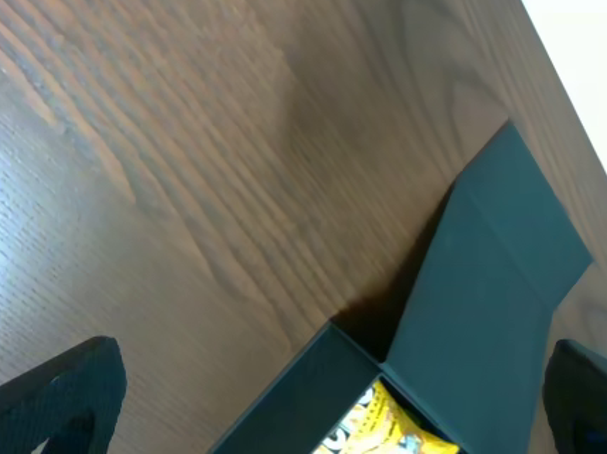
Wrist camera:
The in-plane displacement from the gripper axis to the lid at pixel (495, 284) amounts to 14.8cm to the right and 17.7cm down.
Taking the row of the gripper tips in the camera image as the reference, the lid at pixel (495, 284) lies above it.
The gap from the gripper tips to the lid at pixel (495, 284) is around 35.2cm.
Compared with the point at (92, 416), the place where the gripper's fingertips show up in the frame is higher.
